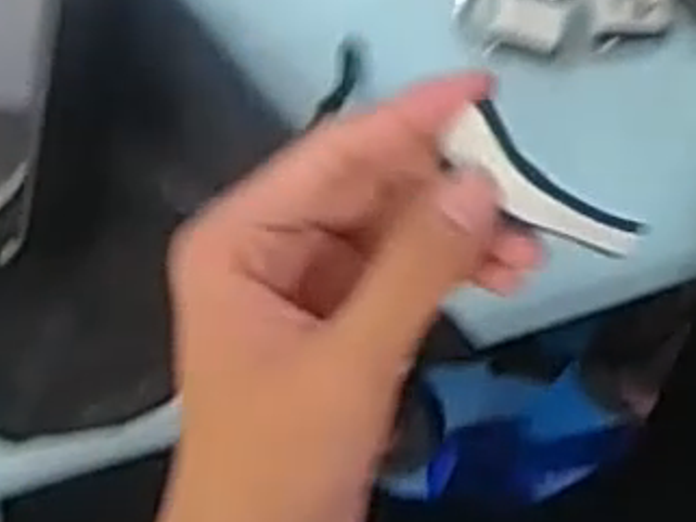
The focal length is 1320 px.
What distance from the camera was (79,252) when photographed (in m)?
0.543

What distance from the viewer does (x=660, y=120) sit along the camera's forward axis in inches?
19.04

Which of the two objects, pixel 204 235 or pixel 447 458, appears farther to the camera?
pixel 447 458

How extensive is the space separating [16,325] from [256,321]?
0.218 metres

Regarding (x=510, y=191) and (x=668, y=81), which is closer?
(x=510, y=191)

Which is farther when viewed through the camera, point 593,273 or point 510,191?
point 593,273

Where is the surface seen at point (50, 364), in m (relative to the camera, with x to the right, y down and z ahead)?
(-0.114, 0.040, 0.542)

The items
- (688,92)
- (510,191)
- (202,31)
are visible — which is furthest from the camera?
(202,31)

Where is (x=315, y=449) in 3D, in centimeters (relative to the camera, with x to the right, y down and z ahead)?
(-0.8, 5.0, 35.6)

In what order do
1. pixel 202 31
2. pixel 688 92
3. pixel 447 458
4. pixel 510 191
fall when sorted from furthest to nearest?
pixel 447 458, pixel 202 31, pixel 688 92, pixel 510 191

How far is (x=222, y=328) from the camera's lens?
36.2 centimetres

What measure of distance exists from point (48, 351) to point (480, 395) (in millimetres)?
750

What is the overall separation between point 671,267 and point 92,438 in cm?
23.8

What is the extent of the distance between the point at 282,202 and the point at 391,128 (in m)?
0.036

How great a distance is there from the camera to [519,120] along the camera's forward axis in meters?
0.495

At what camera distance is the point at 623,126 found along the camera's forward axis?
488mm

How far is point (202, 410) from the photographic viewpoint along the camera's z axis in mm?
364

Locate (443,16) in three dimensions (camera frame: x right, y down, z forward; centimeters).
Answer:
(3.7, -9.7, 51.7)

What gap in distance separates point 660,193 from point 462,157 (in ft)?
0.519

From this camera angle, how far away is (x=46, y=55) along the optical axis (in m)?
0.510

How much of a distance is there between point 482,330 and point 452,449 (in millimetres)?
715

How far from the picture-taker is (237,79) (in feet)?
1.732

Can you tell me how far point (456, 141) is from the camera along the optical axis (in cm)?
35.3
